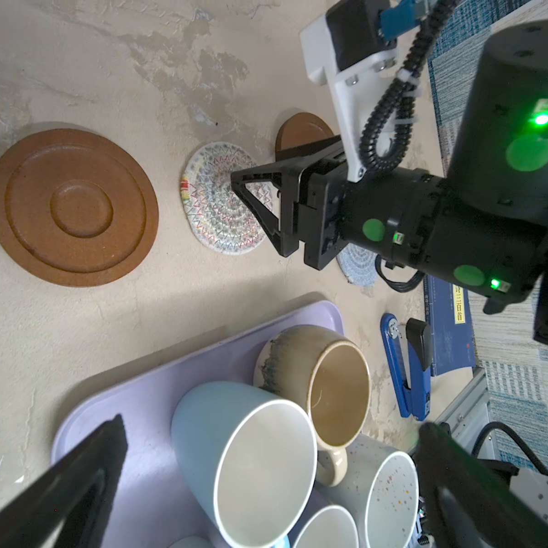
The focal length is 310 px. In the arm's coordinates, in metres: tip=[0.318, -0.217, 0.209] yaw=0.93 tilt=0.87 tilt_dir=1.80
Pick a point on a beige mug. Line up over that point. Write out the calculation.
Beige mug: pixel (312, 368)
Where the gripper would land: (128, 367)
Error right in the image ≈ 0.118 m
Error up in the image ≈ -0.002 m
Image right, in the arm's axes = (cos(yaw), sin(yaw)) = (cos(0.93), sin(0.93)) = (0.598, 0.802)
Image up, in the arm's axes = (-sin(yaw), cos(yaw)) = (-0.802, 0.598)
Move = error right × image right + error up × image up = 0.118 × (0.598, 0.802) + (-0.002) × (-0.802, 0.598) = (0.072, 0.093) m
Goal = tip + move = (0.318, -0.217) + (0.072, 0.093) = (0.390, -0.124) m
Distance to move = √(0.072² + 0.093²) = 0.118 m
Lined up before the move (within 0.02 m)? 0.118 ≥ 0.02, so no
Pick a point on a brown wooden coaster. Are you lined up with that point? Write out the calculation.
Brown wooden coaster: pixel (303, 130)
Where the gripper would land: (128, 367)
Error right in the image ≈ 0.176 m
Error up in the image ≈ 0.246 m
Image right, in the arm's axes = (cos(yaw), sin(yaw)) = (cos(0.93), sin(0.93)) = (0.598, 0.802)
Image up, in the arm's axes = (-sin(yaw), cos(yaw)) = (-0.802, 0.598)
Move = error right × image right + error up × image up = 0.176 × (0.598, 0.802) + 0.246 × (-0.802, 0.598) = (-0.092, 0.288) m
Goal = tip + move = (0.318, -0.217) + (-0.092, 0.288) = (0.226, 0.071) m
Distance to move = √((-0.092)² + 0.288²) = 0.302 m
Lined up (within 0.02 m)? 0.302 ≥ 0.02, so no
